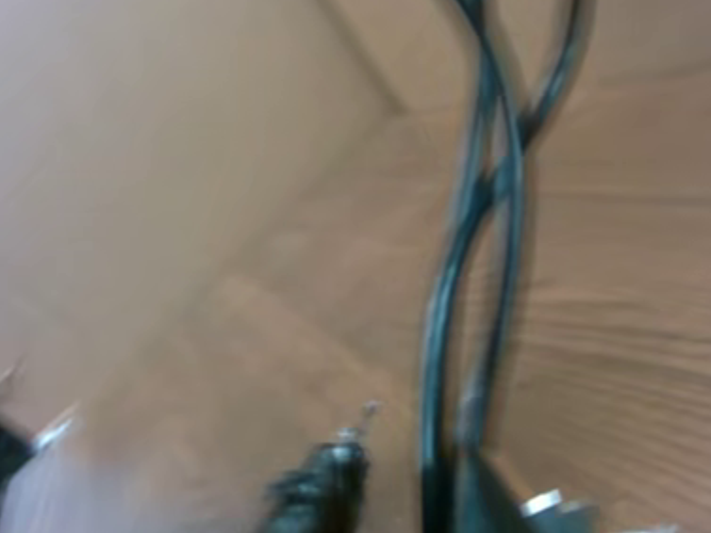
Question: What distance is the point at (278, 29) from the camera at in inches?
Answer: Roughly 38.4 inches.

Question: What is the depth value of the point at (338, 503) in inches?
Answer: Roughly 2.9 inches.

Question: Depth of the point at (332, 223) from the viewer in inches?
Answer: Roughly 32.5 inches.

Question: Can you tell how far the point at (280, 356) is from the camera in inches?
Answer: Roughly 24.3 inches.

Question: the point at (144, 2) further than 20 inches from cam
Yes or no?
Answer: Yes.

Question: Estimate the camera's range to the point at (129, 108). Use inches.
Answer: Roughly 36.0 inches.

